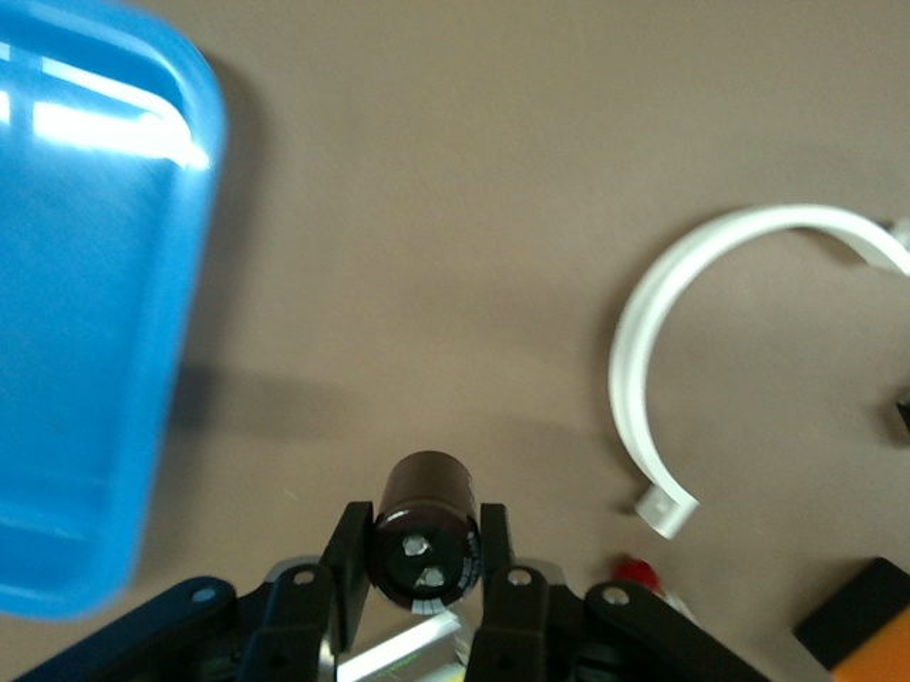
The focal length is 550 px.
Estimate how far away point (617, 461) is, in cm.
29.1
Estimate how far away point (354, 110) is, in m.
0.243
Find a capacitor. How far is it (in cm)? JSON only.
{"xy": [427, 515], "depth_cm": 14.1}
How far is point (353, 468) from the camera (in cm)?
27.9
